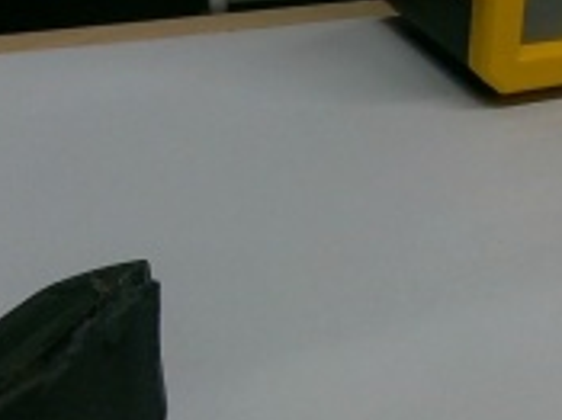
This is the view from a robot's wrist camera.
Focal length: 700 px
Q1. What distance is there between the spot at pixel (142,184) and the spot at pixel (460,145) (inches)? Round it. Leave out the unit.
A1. 5

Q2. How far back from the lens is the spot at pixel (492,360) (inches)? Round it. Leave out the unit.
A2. 7

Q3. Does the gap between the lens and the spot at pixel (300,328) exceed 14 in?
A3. no

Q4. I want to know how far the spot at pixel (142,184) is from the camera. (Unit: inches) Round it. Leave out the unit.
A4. 11

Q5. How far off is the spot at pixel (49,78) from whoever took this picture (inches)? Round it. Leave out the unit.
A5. 15

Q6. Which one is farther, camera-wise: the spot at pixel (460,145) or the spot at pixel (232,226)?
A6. spot at pixel (460,145)

